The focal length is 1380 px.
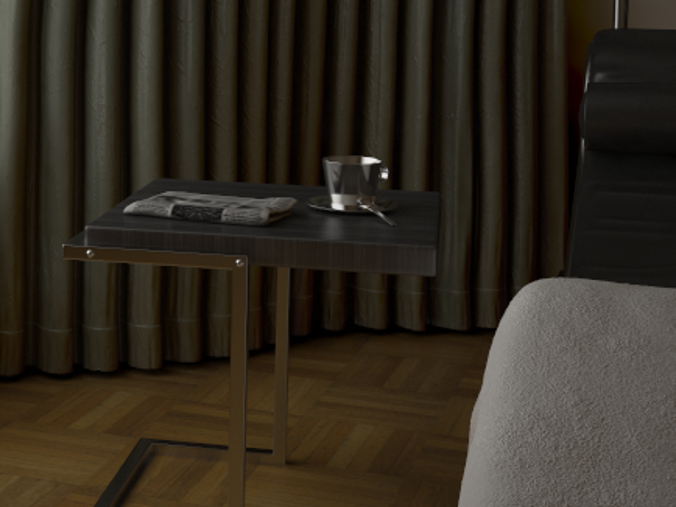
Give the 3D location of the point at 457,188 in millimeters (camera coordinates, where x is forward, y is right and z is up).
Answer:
(3504, 294, 164)

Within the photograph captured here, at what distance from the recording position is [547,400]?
1.59m

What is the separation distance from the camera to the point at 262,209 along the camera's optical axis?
2.09 meters

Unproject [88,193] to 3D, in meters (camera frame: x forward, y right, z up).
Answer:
(3.00, -0.55, 0.13)

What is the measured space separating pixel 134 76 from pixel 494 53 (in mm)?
973

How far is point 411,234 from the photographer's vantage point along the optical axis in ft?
6.84

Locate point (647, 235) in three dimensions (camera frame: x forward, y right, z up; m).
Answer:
(2.54, 0.54, 0.04)

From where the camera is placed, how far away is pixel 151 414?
2853mm

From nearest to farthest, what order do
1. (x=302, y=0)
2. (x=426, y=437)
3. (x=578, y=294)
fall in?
(x=578, y=294) → (x=426, y=437) → (x=302, y=0)

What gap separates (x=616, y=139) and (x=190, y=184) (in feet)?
2.63

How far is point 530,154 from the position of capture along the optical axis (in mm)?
3557

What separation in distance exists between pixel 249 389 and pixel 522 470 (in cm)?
160

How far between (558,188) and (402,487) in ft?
4.27

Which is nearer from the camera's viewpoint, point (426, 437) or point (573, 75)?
point (426, 437)

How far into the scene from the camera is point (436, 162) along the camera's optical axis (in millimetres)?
3519

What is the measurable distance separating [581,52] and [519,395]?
7.69 feet

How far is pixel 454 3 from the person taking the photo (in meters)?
3.43

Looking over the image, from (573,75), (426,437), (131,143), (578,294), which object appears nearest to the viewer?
(578,294)

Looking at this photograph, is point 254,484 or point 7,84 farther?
point 7,84

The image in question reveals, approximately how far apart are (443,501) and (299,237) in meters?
0.68

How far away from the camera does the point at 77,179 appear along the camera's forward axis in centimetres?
303

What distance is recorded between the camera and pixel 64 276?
9.81 ft

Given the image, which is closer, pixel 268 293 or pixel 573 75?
pixel 268 293
